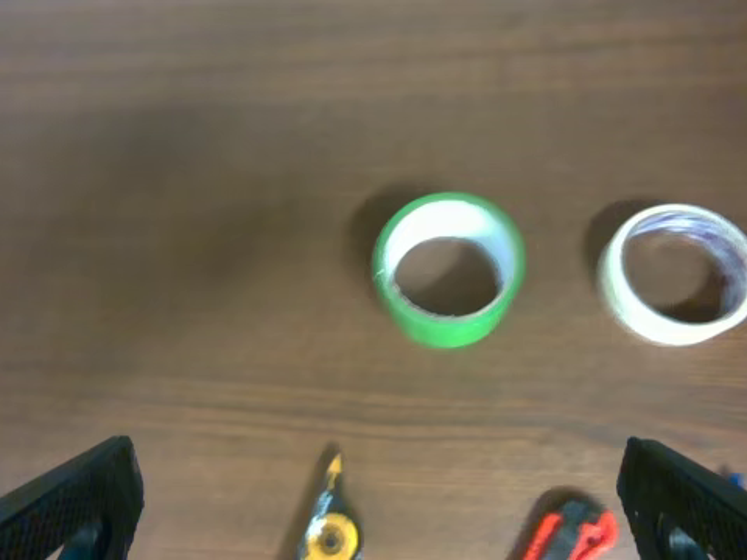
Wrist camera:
Only counting the approach direction, the green tape roll at pixel (448, 215) is forward of the fingertip plane by 25.5 centimeters.
In the gripper's forward direction, the gap from the tips to the white tape roll at pixel (685, 220) measures 25.7 centimeters.
Laterally, the red box cutter lies away from the gripper tips by 10.9 centimeters right.
The lateral move that lines the hand up with the green tape roll at pixel (448, 215) is 4.1 centimeters right.
In the gripper frame, the vertical correction needed to align with the red box cutter is 17.7 centimeters down.
Lining my fingers up with the white tape roll at pixel (685, 220) takes a sideways move of 20.3 centimeters right.
